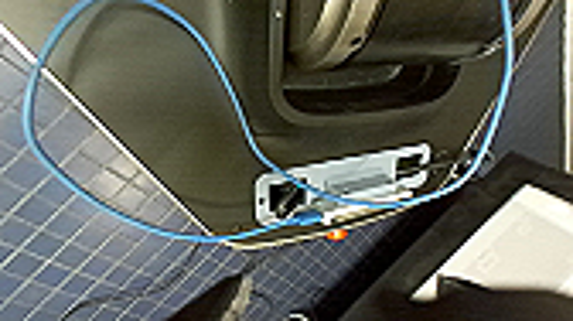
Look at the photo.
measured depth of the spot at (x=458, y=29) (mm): 208
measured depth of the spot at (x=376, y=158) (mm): 325
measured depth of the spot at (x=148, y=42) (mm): 200
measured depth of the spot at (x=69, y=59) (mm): 186
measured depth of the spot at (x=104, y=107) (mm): 204
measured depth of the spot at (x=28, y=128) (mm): 167
